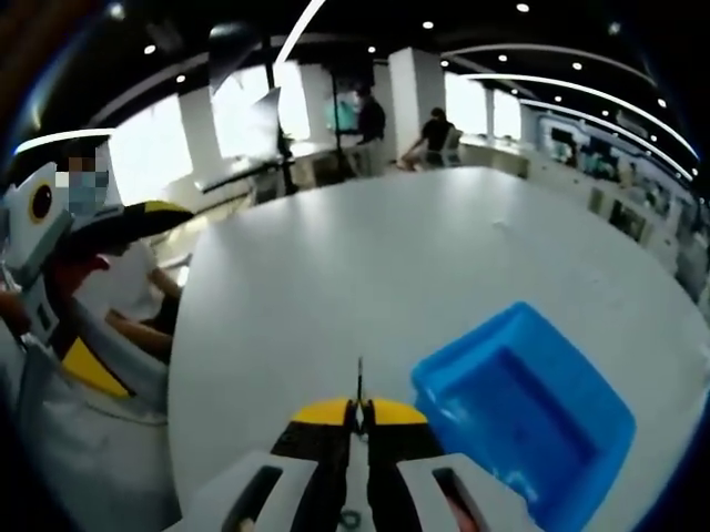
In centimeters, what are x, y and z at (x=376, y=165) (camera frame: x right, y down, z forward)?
(19.3, -120.2, 219.0)

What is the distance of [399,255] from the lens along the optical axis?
0.337m

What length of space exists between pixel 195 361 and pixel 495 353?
0.309 m

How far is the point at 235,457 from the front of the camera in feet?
0.431

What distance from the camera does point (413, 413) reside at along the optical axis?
8.8cm

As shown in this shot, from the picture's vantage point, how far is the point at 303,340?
0.751 feet

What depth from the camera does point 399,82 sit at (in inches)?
105.62

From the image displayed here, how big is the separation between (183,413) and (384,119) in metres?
2.613

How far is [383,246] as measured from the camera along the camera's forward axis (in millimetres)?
359

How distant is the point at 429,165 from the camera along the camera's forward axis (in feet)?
7.677

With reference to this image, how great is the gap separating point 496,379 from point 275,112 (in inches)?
29.59

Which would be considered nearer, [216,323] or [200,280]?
[216,323]

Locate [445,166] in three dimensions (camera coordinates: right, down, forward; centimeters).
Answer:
(98.1, -130.6, 227.8)

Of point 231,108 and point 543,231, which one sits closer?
point 543,231

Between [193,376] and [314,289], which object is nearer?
[193,376]

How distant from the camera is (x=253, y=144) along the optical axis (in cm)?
70.5

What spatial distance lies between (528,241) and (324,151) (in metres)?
1.861
